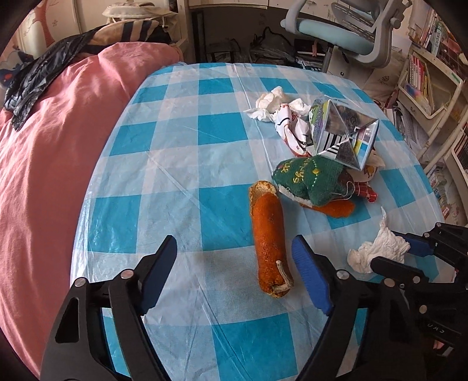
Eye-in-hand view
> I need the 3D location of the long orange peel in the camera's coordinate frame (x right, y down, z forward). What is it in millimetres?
(26, 36, 118)
